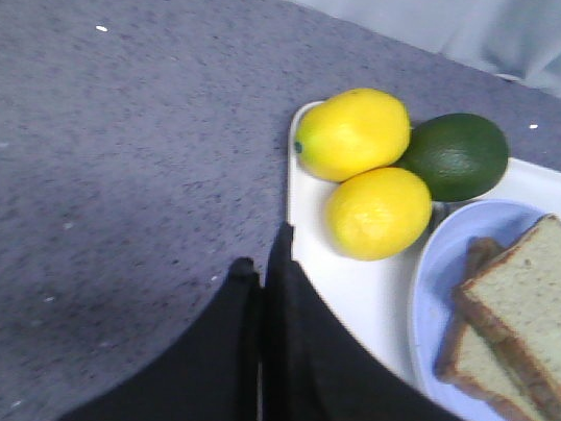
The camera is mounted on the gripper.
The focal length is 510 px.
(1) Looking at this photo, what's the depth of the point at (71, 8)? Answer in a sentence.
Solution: The camera is separated from the point at (71, 8) by 337 millimeters.
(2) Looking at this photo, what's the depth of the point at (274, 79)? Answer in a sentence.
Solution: The camera is separated from the point at (274, 79) by 387 millimeters.
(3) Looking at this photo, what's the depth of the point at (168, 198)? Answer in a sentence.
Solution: The camera is separated from the point at (168, 198) by 324 millimeters.
